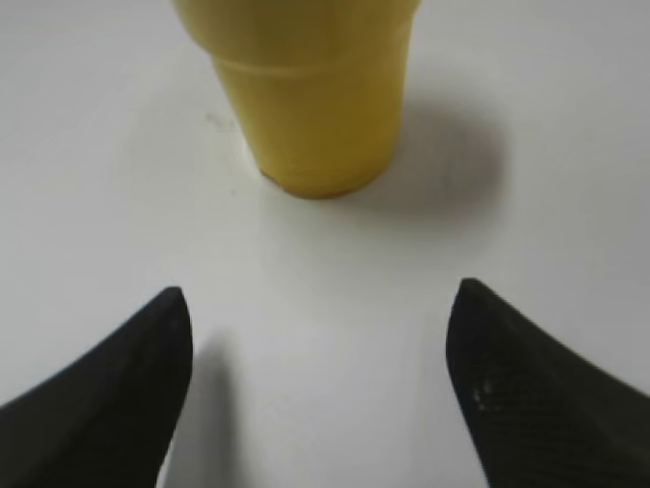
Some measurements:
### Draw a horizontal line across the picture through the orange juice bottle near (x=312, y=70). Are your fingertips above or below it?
Below.

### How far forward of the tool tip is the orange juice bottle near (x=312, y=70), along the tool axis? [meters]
0.005 m forward.

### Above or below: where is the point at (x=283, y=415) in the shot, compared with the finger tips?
Below.

